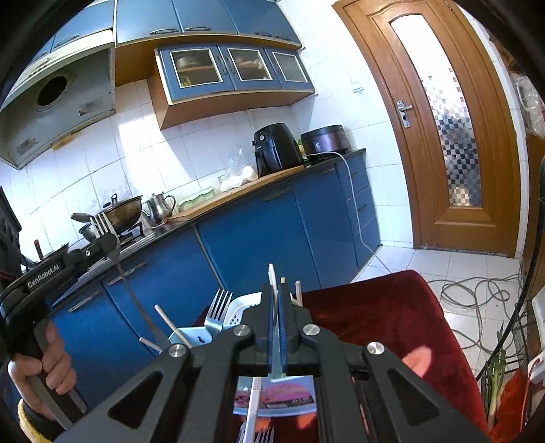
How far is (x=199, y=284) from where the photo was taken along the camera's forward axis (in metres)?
0.691

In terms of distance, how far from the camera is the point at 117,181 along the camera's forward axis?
0.863 m

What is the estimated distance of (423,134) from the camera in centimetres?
91.7

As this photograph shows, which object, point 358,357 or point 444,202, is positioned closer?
point 358,357

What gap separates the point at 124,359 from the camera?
19.94 inches

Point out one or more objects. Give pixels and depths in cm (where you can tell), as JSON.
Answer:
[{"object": "pale blue caddy", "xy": [191, 336], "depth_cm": 25.8}, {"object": "white fork", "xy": [271, 274]}, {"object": "red cloth", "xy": [392, 307], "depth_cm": 32.7}]

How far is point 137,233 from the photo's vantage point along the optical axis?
30.64 inches

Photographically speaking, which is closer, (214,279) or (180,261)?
(180,261)

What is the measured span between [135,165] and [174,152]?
0.809 feet

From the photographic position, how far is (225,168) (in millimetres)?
1249

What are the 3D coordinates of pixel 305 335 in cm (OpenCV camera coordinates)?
(1.3, 4.0, 7.8)

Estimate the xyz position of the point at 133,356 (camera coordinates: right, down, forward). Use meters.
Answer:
(-0.498, 0.426, 0.530)

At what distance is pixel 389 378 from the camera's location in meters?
0.050

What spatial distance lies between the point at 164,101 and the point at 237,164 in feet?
1.747

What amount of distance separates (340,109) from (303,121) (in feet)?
1.216

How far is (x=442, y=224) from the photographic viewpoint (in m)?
1.067

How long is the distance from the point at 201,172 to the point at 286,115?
2.906 ft

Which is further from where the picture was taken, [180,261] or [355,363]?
[180,261]
